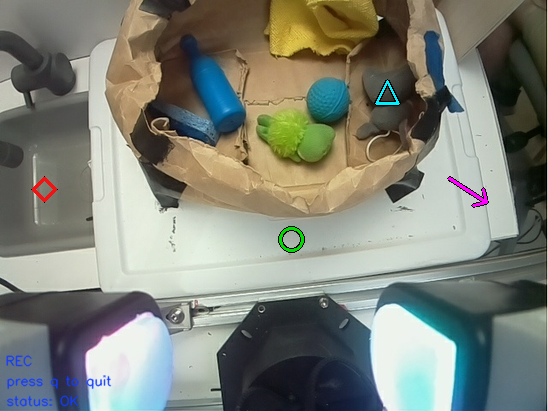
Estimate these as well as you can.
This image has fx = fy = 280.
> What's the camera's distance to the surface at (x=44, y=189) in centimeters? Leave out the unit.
37.6
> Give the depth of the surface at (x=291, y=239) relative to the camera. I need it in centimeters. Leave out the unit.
28.5
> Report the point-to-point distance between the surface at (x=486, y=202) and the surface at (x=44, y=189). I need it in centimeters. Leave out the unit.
54.9
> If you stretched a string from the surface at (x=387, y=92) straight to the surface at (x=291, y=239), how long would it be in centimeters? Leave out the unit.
16.8
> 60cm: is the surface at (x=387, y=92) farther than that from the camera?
No
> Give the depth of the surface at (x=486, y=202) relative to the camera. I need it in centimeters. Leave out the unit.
28.0
